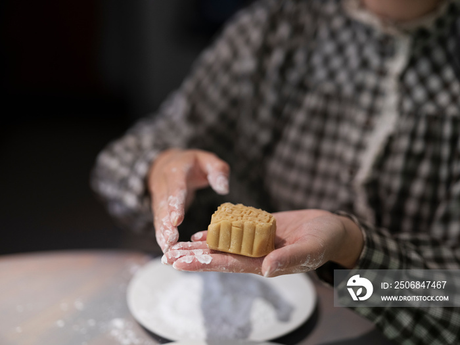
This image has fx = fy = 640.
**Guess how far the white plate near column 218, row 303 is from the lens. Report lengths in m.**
0.625

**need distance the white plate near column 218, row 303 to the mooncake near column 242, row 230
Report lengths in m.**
0.117

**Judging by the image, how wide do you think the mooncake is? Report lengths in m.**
0.056

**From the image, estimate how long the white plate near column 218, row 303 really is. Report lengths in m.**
0.182

